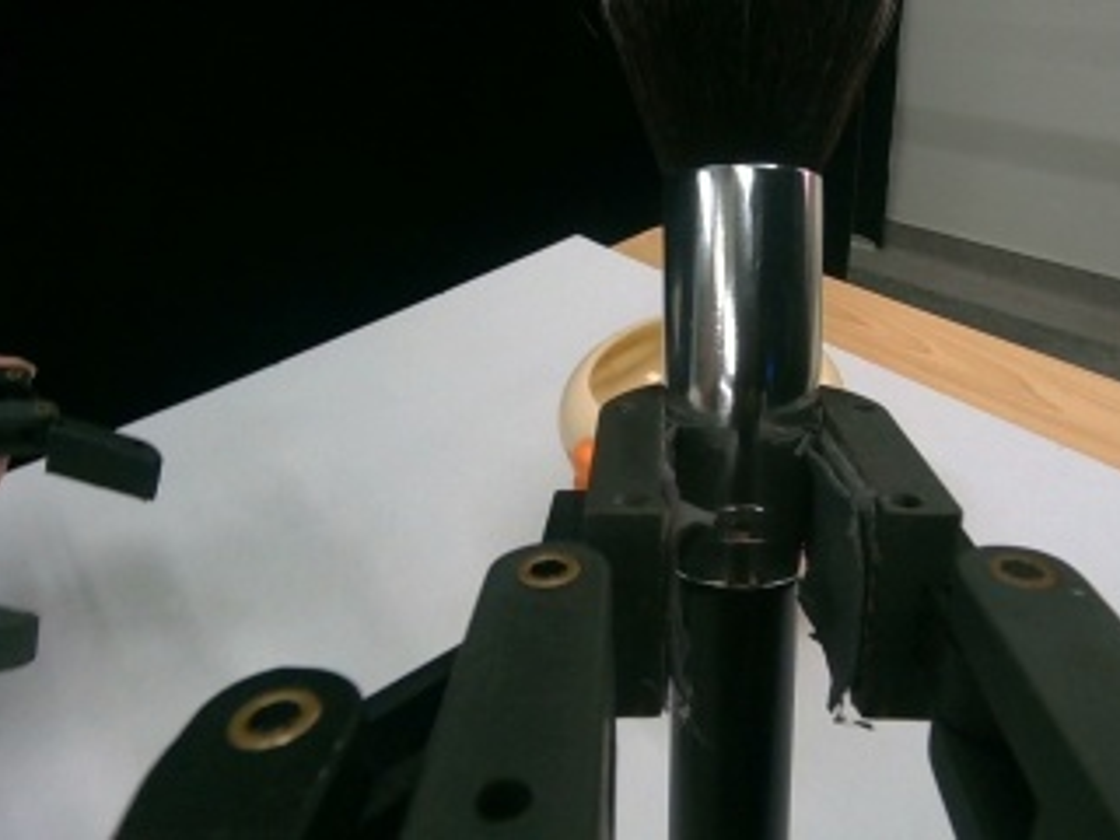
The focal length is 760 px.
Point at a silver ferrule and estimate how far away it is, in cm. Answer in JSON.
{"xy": [743, 218], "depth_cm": 8.9}
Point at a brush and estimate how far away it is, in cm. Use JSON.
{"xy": [764, 113], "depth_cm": 8.5}
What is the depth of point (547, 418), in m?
0.423
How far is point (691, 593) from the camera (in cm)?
9.1
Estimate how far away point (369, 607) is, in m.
0.328
